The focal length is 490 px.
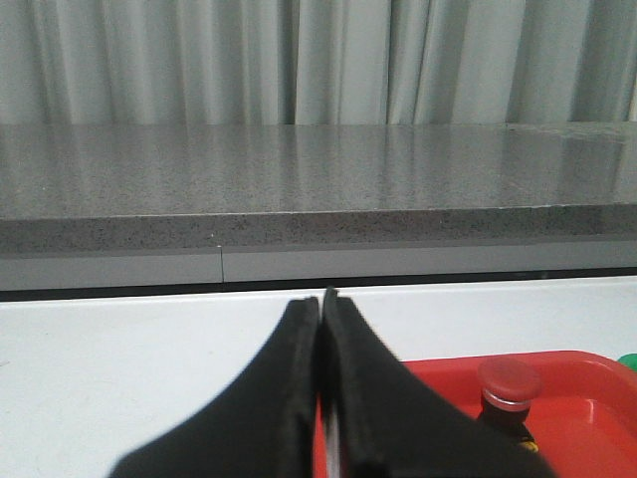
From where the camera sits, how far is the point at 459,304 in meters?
0.55

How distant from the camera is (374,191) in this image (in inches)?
24.52

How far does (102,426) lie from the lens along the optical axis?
1.231 ft

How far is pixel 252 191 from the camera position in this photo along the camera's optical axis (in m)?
0.62

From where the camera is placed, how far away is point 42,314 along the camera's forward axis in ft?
1.71

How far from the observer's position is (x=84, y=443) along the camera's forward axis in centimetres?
36.0

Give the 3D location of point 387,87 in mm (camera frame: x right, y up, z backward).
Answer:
(145, 276, -1042)

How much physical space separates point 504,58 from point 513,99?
97mm

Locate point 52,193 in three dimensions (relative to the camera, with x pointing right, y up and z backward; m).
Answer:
(-0.326, 0.028, -0.601)

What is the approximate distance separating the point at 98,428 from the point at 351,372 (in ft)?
1.21

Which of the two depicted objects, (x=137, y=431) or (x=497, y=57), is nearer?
(x=137, y=431)

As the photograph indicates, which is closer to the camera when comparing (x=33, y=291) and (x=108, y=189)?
(x=33, y=291)

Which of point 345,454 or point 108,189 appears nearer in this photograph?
point 345,454

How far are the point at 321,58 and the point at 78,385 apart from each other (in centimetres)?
78.5

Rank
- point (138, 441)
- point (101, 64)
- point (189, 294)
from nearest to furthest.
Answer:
1. point (138, 441)
2. point (189, 294)
3. point (101, 64)

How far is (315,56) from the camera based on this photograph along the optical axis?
100.2cm

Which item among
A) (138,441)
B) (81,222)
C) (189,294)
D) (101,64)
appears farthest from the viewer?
(101,64)

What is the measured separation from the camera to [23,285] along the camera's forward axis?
0.55 metres

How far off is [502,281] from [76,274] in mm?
511

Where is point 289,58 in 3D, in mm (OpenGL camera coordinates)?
(-63, 330, -1020)

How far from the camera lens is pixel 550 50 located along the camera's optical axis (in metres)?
1.02

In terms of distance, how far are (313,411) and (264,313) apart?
459mm

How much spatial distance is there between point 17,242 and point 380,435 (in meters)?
0.57
